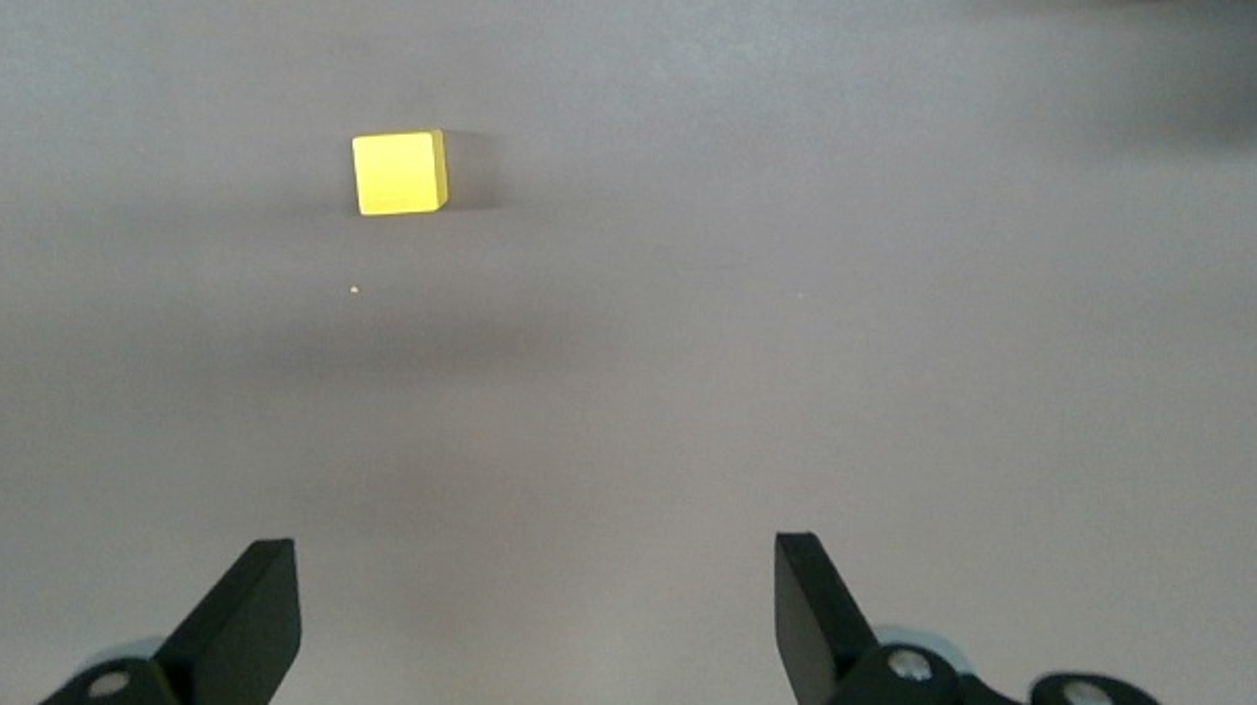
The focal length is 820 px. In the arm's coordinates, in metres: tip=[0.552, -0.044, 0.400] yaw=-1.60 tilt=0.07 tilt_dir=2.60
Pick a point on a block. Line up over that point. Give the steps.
Block: pixel (401, 166)
Spot straight below the gripper: (588, 239)
Error right in the picture ~ -0.112 m
Error up in the picture ~ 0.055 m
Picture right, in the arm's axes = (cos(yaw), sin(yaw)) = (cos(-1.60), sin(-1.60)) = (-0.029, -1.000)
Picture up, in the arm's axes = (-sin(yaw), cos(yaw)) = (1.000, -0.029)
Move = error right * picture right + error up * picture up = -0.112 * (-0.029, -1.000) + 0.055 * (1.000, -0.029) = (0.058, 0.110) m
New position = tip + move = (0.552, -0.044) + (0.058, 0.110) = (0.610, 0.066) m
Distance to move = sqrt(0.058**2 + 0.110**2) = 0.124 m
Lined up to begin with (within 0.02 m)? 0.124 >= 0.02, so no
